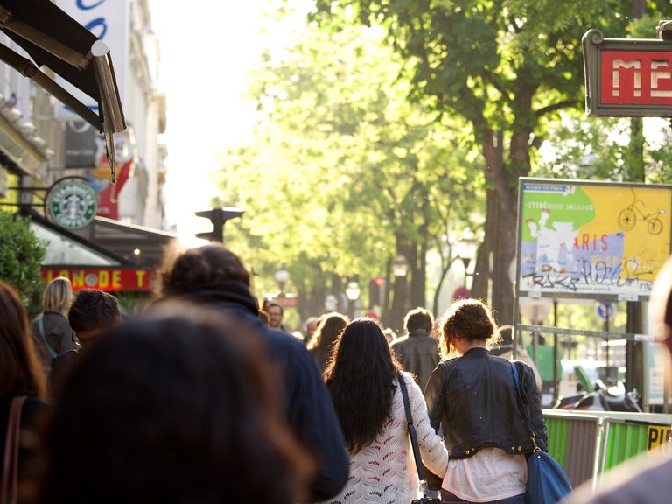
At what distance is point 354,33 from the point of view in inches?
1263

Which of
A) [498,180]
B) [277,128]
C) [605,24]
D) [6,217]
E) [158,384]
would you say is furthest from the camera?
[277,128]

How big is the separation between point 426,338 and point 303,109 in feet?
90.6

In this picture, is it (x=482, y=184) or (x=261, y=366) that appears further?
(x=482, y=184)

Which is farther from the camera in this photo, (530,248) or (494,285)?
(494,285)

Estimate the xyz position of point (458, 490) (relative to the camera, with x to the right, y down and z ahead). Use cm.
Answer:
(61, 119, 720)

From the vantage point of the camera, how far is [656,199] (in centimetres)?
1235

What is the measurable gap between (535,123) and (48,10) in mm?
16483

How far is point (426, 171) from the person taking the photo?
34.3 m

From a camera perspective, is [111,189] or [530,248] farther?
[111,189]

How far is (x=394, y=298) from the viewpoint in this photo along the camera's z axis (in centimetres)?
4573

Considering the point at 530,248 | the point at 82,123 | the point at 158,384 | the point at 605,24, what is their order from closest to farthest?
the point at 158,384
the point at 530,248
the point at 605,24
the point at 82,123

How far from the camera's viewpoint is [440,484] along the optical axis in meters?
7.38

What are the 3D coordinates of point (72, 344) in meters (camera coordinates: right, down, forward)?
(-1.78, 0.62, 9.76)

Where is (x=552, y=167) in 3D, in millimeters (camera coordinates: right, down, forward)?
(3811, -1486, 25429)

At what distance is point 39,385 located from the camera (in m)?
3.93

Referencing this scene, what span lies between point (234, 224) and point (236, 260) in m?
62.3

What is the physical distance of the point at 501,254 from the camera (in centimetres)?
2402

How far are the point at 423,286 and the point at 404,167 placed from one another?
5192mm

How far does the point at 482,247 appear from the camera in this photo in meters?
28.2

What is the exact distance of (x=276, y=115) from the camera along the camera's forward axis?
129ft

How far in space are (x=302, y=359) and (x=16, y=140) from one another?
71.8 feet

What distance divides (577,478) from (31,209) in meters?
18.2
